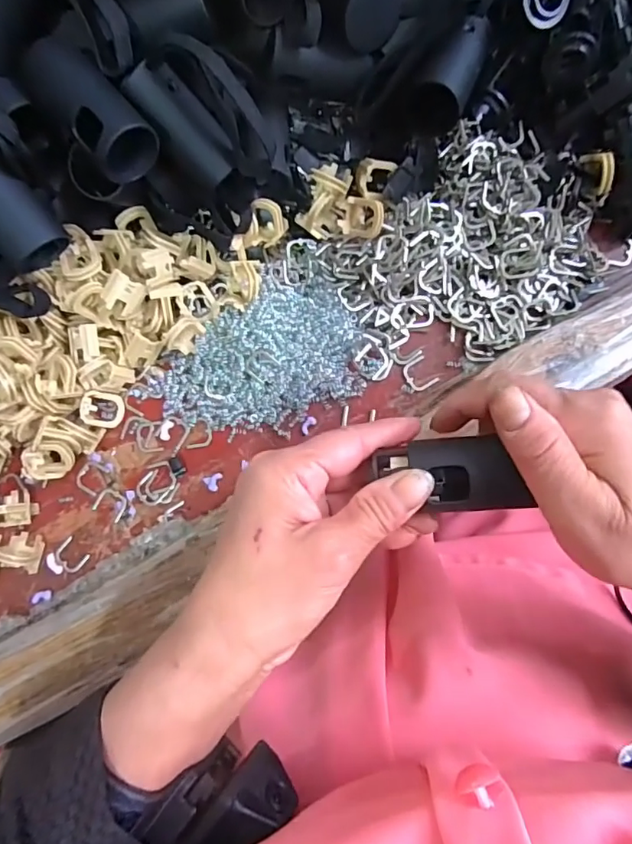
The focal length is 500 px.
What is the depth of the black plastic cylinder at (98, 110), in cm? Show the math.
Edges: (29, 48), (149, 171)
Physical size: about 8.1 cm
Size in pixels = sqrt((149 - 29)^2 + (171 - 48)^2) = 172 px
Distance = focal length * physical size / size in pixels = 500 * 8.1 / 172 = 23.5 cm
